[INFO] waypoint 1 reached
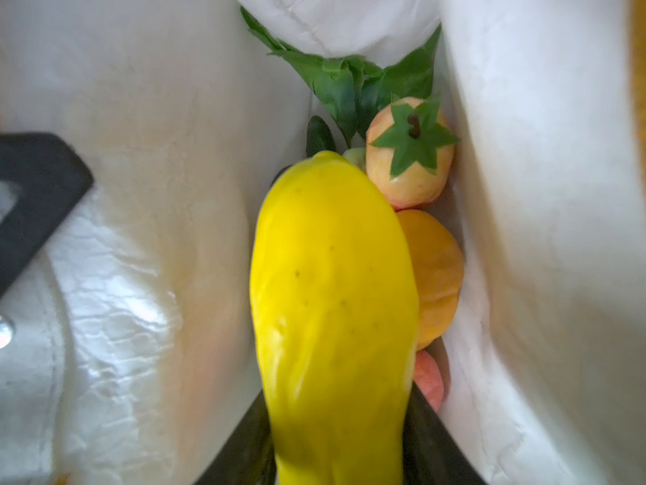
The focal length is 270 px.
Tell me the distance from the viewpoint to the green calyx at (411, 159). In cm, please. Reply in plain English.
The estimated depth of the green calyx at (411, 159) from the camera is 13.9 centimeters.
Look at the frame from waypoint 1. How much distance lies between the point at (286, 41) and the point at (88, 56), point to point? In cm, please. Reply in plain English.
The actual distance between the point at (286, 41) and the point at (88, 56) is close to 8.6 centimeters.
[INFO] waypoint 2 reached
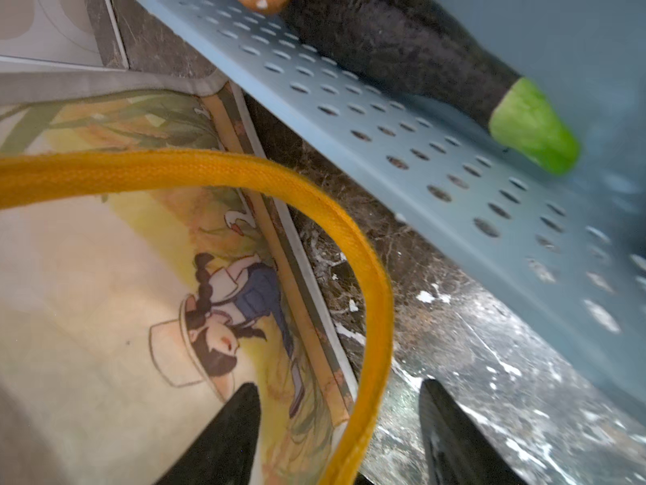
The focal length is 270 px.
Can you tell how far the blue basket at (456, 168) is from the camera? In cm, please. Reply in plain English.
The blue basket at (456, 168) has a depth from the camera of 9.0 centimeters.
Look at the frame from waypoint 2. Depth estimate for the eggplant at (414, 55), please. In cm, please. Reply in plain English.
As far as I can tell, the eggplant at (414, 55) is 10.4 centimeters from the camera.
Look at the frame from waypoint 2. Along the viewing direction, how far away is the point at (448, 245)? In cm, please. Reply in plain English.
The picture puts the point at (448, 245) at a depth of 6.3 centimeters.
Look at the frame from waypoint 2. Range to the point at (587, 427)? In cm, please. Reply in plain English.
Seen from the camera, the point at (587, 427) lies at a depth of 12.6 centimeters.
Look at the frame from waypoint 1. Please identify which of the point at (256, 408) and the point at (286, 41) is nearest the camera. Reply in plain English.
Of the point at (286, 41) and the point at (256, 408), the one nearer the lens is the point at (256, 408).
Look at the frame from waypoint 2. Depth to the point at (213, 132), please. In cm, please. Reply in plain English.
From the lens, the point at (213, 132) is about 21.9 centimeters away.
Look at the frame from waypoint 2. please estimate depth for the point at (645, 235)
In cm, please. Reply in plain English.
The depth at the point at (645, 235) is 8.8 centimeters.
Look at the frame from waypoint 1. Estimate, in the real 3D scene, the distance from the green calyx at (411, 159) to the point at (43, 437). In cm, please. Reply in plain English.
The distance of the green calyx at (411, 159) from the point at (43, 437) is about 17.1 centimeters.
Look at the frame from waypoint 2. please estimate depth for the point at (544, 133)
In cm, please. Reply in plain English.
The point at (544, 133) is at a depth of 9.3 centimeters.
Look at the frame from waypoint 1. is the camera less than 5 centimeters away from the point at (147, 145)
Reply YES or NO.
NO.
